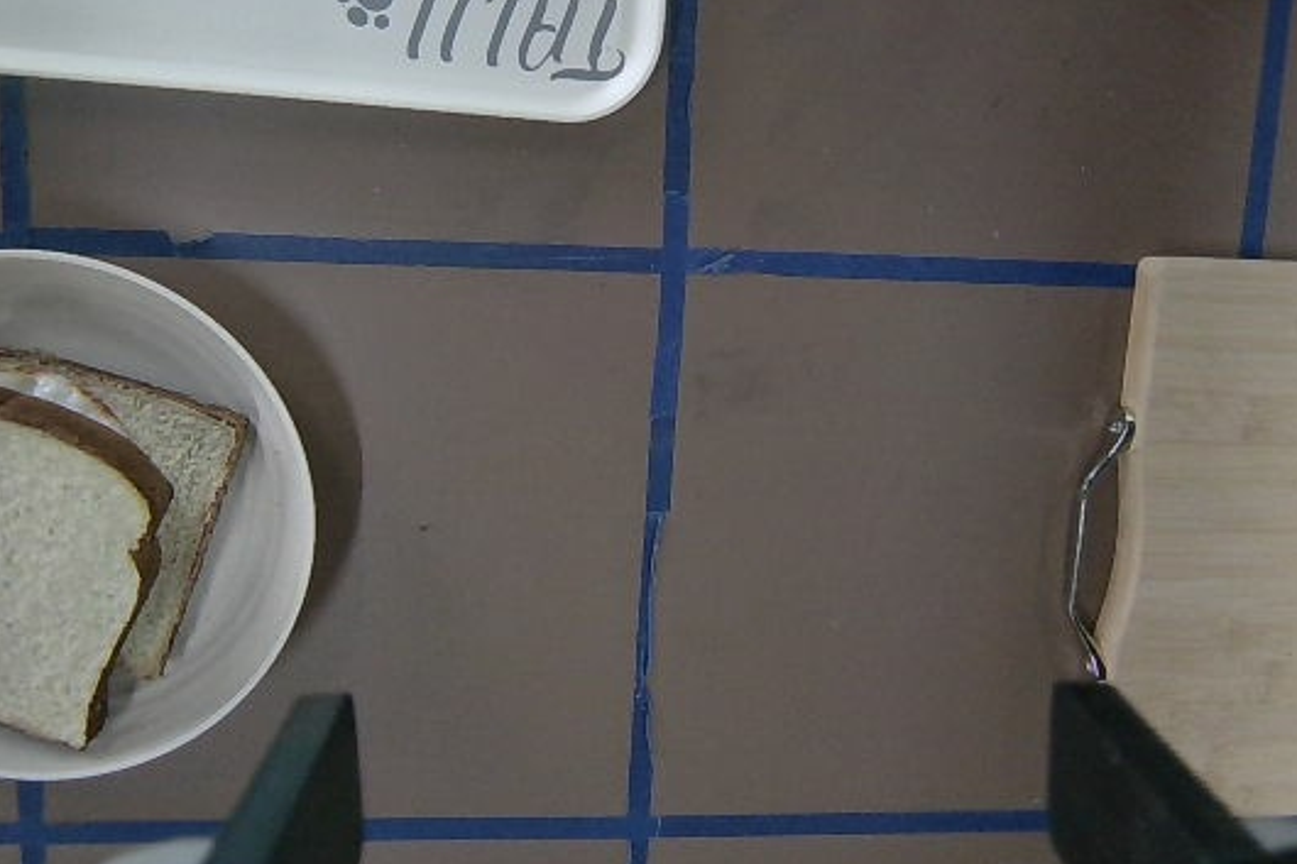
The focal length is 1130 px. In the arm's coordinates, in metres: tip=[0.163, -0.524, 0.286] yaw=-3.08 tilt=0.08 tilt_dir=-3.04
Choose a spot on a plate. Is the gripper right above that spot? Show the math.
Plate: pixel (81, 309)
Where the gripper would land: (585, 387)
Gap right in the picture ~ -0.185 m
Gap up in the picture ~ 0.036 m
Picture right, in the arm's axes = (cos(yaw), sin(yaw)) = (cos(-3.08), sin(-3.08)) = (-0.998, -0.062)
Picture up, in the arm's axes = (-sin(yaw), cos(yaw)) = (0.062, -0.998)
Move = gap right * picture right + gap up * picture up = -0.185 * (-0.998, -0.062) + 0.036 * (0.062, -0.998) = (0.187, -0.024) m
Target = tip + move = (0.163, -0.524) + (0.187, -0.024) = (0.350, -0.548) m
Length of the move = sqrt(0.187**2 + (-0.024)**2) = 0.189 m
Lined up (within 0.02 m)? 0.189 >= 0.02, so no
